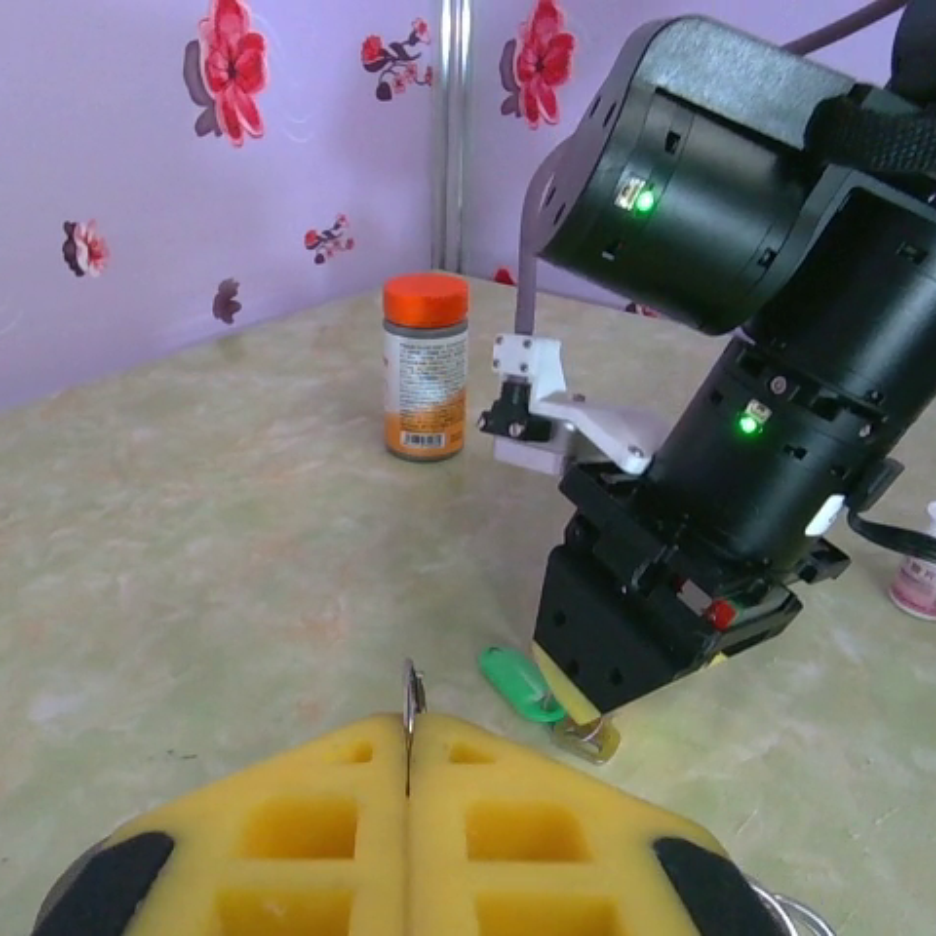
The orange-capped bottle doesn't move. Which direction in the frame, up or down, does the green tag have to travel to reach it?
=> Up
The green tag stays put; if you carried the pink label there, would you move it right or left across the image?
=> Left
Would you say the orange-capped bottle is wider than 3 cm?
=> Yes
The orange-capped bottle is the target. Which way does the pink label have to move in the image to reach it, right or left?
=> Left
